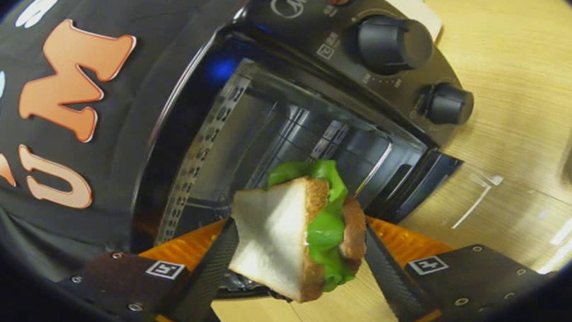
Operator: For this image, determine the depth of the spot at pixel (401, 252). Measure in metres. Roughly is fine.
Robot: About 0.10 metres
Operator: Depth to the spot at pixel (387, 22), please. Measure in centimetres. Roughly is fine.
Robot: About 7 centimetres
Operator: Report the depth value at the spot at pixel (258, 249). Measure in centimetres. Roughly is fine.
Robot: About 16 centimetres
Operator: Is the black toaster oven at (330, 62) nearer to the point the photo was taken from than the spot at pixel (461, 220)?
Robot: Yep
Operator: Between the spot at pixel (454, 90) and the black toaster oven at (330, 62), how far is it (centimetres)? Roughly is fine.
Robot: About 8 centimetres
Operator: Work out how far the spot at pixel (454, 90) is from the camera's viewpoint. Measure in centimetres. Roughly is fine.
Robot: About 10 centimetres
